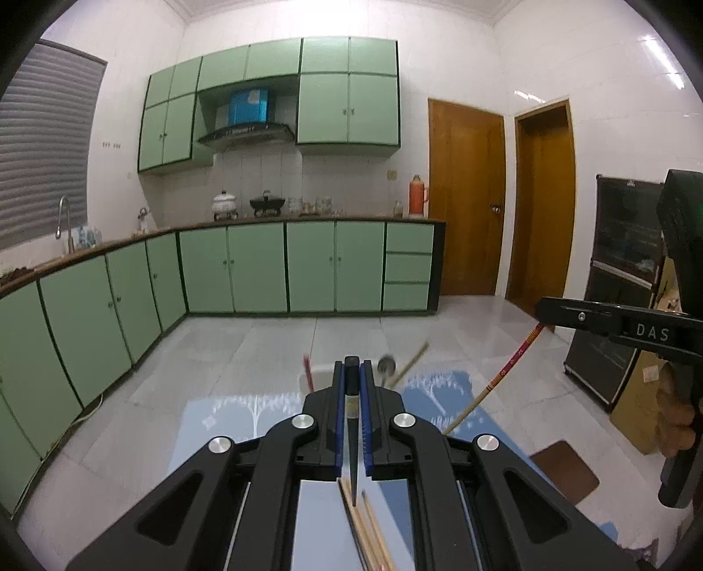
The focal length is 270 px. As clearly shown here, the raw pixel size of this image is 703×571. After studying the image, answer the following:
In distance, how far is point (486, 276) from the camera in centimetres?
268.2

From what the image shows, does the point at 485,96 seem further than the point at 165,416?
Yes

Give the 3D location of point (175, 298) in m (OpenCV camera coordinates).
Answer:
(-1.426, -0.005, 1.845)

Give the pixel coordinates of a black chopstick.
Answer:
[352, 421]

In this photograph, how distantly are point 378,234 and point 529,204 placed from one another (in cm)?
178.9

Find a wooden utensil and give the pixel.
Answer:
[414, 360]

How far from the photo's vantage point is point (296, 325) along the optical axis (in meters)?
2.008

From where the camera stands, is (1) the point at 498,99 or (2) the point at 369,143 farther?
(1) the point at 498,99

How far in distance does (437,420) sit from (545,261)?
2.467 metres

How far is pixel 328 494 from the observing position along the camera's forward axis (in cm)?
30.2

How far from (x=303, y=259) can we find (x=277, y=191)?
32.42 inches

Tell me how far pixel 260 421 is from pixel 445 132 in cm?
275.3

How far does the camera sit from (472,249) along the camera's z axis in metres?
2.574

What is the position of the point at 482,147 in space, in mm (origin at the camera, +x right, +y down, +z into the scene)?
(1349, -1555, 2211)

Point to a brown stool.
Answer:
(564,472)

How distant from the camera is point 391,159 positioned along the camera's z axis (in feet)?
7.363

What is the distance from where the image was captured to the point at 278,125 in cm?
168.3

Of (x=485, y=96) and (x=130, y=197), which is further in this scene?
(x=485, y=96)

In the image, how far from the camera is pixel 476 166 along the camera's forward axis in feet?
7.485

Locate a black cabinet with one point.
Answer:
[615,286]

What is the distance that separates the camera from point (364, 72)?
156.8cm
